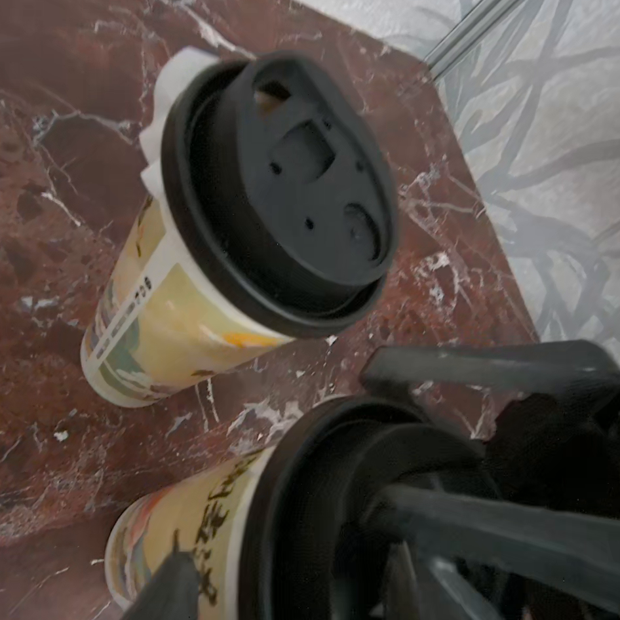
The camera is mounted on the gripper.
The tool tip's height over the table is 0.177 m.
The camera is 0.264 m above the table.
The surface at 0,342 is 0.000 m above the table.
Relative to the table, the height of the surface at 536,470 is 0.183 m.
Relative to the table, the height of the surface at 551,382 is 0.203 m.
